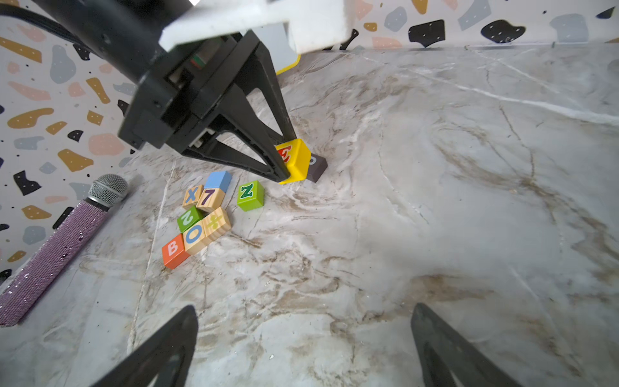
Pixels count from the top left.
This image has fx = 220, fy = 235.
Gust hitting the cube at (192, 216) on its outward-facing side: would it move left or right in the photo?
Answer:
Right
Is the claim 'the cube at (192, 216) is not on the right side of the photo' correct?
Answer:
Yes
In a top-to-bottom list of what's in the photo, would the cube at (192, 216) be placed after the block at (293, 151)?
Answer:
Yes
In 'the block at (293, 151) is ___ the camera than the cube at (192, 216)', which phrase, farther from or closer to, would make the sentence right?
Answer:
Closer to
